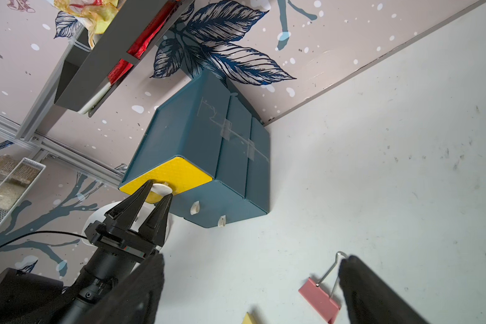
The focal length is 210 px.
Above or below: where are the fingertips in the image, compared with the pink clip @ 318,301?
The fingertips appear above the pink clip @ 318,301 in the image.
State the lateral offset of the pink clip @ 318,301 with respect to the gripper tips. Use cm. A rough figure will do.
My estimate is 9 centimeters to the right.
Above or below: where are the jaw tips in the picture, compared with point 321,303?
The jaw tips appear above point 321,303 in the picture.
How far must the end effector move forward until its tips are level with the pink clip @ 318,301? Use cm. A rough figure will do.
11 centimeters more.
